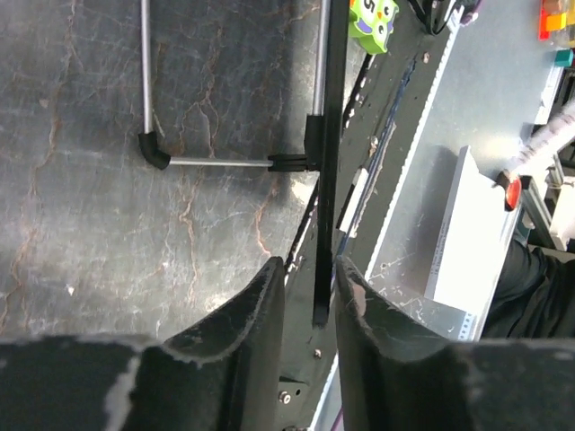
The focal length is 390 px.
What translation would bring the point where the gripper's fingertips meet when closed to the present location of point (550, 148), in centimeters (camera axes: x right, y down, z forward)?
(8.2, -4.2, -2.2)

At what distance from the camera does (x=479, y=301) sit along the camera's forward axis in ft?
2.01

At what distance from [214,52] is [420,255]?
37.4 centimetres

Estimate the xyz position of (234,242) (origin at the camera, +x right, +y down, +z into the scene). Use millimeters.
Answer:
(-41, 22, 310)

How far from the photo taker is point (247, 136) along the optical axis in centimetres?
30.0

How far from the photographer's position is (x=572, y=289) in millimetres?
938

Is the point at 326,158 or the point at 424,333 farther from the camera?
the point at 326,158

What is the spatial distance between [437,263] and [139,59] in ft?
1.36

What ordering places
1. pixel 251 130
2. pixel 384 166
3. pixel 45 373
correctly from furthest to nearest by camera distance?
pixel 384 166 → pixel 251 130 → pixel 45 373

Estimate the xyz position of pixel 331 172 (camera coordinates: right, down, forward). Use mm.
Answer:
(14, -14, 124)

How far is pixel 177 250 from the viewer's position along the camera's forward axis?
27.8 centimetres

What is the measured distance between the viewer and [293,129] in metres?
0.33

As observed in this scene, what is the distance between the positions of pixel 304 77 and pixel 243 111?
2.74 inches

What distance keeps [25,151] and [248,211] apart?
0.494 feet

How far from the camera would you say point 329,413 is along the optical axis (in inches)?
17.22

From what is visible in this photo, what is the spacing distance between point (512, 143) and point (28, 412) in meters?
0.80

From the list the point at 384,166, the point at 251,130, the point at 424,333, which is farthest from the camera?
the point at 384,166

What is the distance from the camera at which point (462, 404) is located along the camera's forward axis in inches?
1.17

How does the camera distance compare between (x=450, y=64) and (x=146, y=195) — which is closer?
(x=146, y=195)

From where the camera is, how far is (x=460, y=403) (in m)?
0.03

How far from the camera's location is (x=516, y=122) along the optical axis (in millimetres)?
678

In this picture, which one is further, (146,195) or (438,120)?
(438,120)

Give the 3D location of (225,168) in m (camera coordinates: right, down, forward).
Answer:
(-0.045, -0.035, 0.293)

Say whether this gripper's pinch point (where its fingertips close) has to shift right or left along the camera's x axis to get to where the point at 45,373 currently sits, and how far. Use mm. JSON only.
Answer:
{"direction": "left", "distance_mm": 29}

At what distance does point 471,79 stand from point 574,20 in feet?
1.19

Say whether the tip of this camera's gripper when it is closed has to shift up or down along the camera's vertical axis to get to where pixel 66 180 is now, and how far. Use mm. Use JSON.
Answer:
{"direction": "up", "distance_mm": 39}

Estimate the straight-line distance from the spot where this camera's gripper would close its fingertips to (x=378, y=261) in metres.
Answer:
0.32
